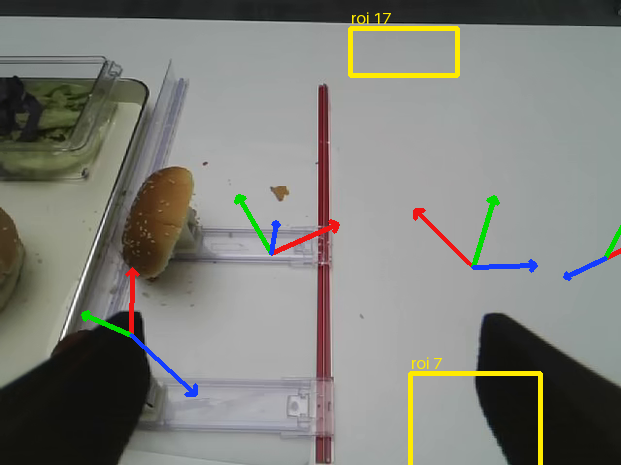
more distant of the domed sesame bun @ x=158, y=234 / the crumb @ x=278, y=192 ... The crumb
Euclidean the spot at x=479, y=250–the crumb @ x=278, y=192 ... 18.8 cm
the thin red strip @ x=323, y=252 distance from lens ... 40.7 cm
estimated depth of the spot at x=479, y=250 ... 41.1 cm
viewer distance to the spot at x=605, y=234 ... 42.2 cm
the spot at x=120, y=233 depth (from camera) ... 41.6 cm
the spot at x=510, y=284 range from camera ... 39.1 cm
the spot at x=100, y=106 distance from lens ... 47.5 cm
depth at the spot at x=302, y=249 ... 40.9 cm
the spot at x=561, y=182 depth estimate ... 46.0 cm
